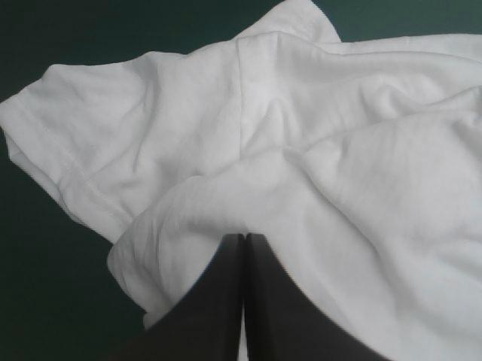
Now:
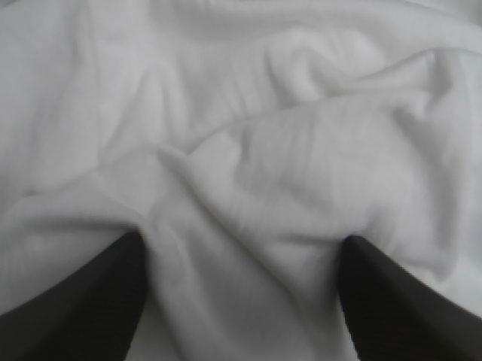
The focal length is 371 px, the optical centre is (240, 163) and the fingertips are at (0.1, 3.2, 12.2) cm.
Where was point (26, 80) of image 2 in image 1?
[196, 102]
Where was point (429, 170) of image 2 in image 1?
[480, 166]
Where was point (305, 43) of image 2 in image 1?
[387, 83]
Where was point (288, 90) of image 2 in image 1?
[376, 112]
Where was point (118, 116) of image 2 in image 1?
[254, 128]
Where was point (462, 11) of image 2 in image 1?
out of view
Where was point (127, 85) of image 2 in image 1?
[260, 109]
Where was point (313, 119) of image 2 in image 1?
[395, 129]
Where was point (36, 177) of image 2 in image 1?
[199, 163]
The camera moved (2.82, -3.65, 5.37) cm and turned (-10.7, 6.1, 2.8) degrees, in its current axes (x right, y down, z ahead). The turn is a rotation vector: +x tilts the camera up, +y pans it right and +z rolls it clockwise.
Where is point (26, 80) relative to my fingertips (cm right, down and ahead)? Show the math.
Match in image 1: (196, 102)
Lens distortion: small
Without the rotation = (196, 102) rotated by (10.7, -6.1, -2.8) degrees = (147, 29)
Parallax in x = 147 - 26 = 121 px
Pixels from centre = 147 - 240 = -93 px
Depth = (focal length × move right - pixels from centre × move ahead) / parallax = (371 × 2.82 - (-93) × 5.37) / 121 = (1046.22 - (-499.41)) / 121 = 1545.63 / 121 = 12.8 cm
Right of the camera = (x - centre x) × depth / focal length = (26 - 240) × 12.8 / 371 = -7.4 cm
Down from the camera = (y - centre y) × depth / focal length = (80 - 163) × 12.8 / 371 = -2.9 cm
Offset = (right, down, depth) - fingertips = (-7.4, -2.9, 12.8) - (0.1, 3.2, 12.2) = (-7.5, -6.1, 0.6) cm
Between the fingers? no
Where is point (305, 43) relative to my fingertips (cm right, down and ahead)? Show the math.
Match in image 1: (387, 83)
Lens distortion: small
Without the rotation = (387, 83) rotated by (10.7, -6.1, -2.8) degrees = (344, 4)
Parallax in x = 344 - 305 = 39 px
Pixels from centre = 344 - 240 = 104 px
Depth = (focal length × move right - pixels from centre × move ahead) / parallax = (371 × 2.82 - 104 × 5.37) / 39 = (1046.22 - 558.48) / 39 = 487.74 / 39 = 12.5 cm
Right of the camera = (x - centre x) × depth / focal length = (305 - 240) × 12.5 / 371 = 2.2 cm
Down from the camera = (y - centre y) × depth / focal length = (43 - 163) × 12.5 / 371 = -4.0 cm
Offset = (right, down, depth) - fingertips = (2.2, -4.0, 12.5) - (0.1, 3.2, 12.2) = (2.1, -7.2, 0.3) cm
Between the fingers? no
